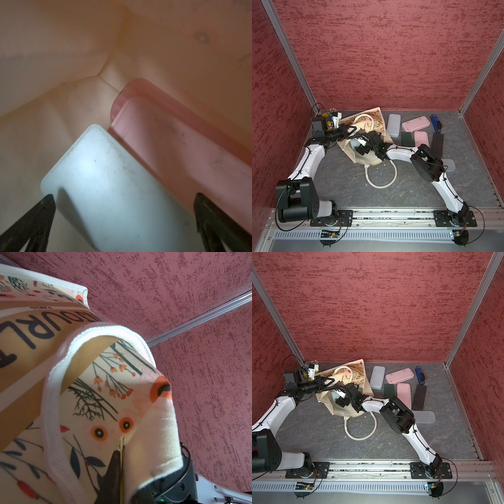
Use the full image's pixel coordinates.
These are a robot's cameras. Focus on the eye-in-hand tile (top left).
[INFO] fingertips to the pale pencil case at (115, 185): 1.6 cm
